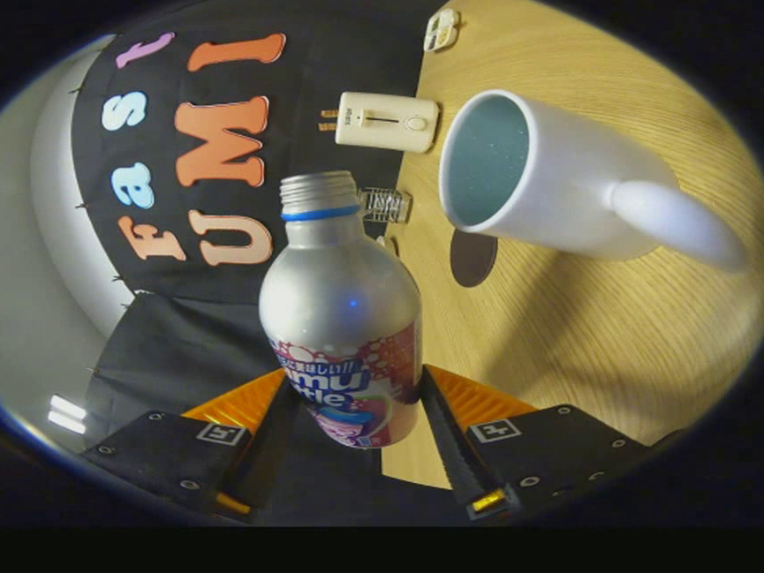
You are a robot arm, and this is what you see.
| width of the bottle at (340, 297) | 6 cm. |
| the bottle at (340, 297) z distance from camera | 9 cm. |
